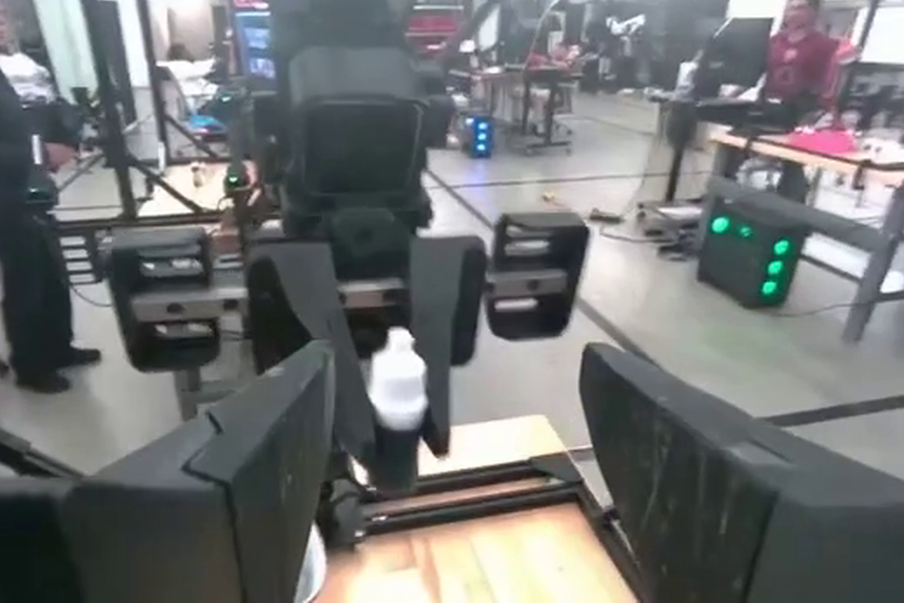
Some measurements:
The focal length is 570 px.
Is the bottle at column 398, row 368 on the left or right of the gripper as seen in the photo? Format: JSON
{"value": "left"}
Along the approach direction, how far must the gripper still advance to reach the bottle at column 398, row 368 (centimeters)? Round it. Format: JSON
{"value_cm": 5}
